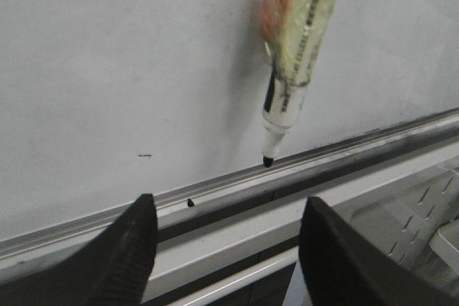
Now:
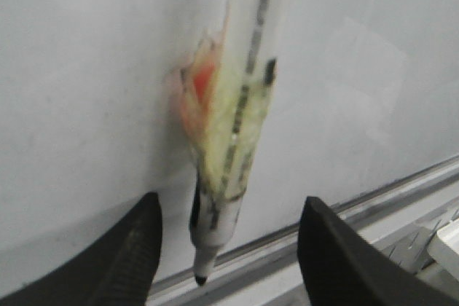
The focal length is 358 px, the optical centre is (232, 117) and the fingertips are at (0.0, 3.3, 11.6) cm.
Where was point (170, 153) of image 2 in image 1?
[249, 56]
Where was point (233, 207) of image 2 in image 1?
[300, 93]
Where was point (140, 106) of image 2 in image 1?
[231, 12]
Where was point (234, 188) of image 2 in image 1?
[303, 75]
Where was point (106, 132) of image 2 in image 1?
[207, 30]
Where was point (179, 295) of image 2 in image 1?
[244, 188]
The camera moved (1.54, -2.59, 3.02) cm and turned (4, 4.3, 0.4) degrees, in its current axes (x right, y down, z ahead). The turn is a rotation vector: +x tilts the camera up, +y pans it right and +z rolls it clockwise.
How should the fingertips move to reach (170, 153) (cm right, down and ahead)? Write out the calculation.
In image 1: (249, 56)
Lens distortion: small
With the camera's turn undone = (249, 56) rotated by (-4, -4.3, -0.4) degrees = (222, 81)
Disparity in y = 81 - 153 = -72 px
Pixels from centre = 81 - 117 = -36 px
Depth = (focal length * move down - pixels from centre * move ahead) / disparity = (358 * (-2.59) - (-36) * 3.02) / (-72) = (-927.22 - (-108.72)) / (-72) = -818.5 / (-72) = 11.4 cm
Right of the camera = (x - centre x) * depth / focal length = (170 - 232) * 11.4 / 358 = -2.0 cm
Down from the camera = (y - centre y) * depth / focal length = (153 - 117) * 11.4 / 358 = 1.1 cm
Offset = (right, down, depth) - fingertips = (-2.0, 1.1, 11.4) - (0.0, 3.3, 11.6) = (-2.0, -2.2, -0.2) cm
Is that point where the fingertips would close? no
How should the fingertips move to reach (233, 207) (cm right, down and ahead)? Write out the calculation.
In image 1: (300, 93)
Lens distortion: small
With the camera's turn undone = (300, 93) rotated by (-4, -4.3, -0.4) degrees = (272, 118)
Disparity in y = 118 - 207 = -89 px
Pixels from centre = 118 - 117 = 1 px
Depth = (focal length * move down - pixels from centre * move ahead) / disparity = (358 * (-2.59) - 1 * 3.02) / (-89) = (-927.22 - 3.02) / (-89) = -930.24 / (-89) = 10.5 cm
Right of the camera = (x - centre x) * depth / focal length = (233 - 232) * 10.5 / 358 = 0.0 cm
Down from the camera = (y - centre y) * depth / focal length = (207 - 117) * 10.5 / 358 = 2.6 cm
Offset = (right, down, depth) - fingertips = (0.0, 2.6, 10.5) - (0.0, 3.3, 11.6) = (0.0, -0.7, -1.1) cm
Is that point where the fingertips would close? maybe
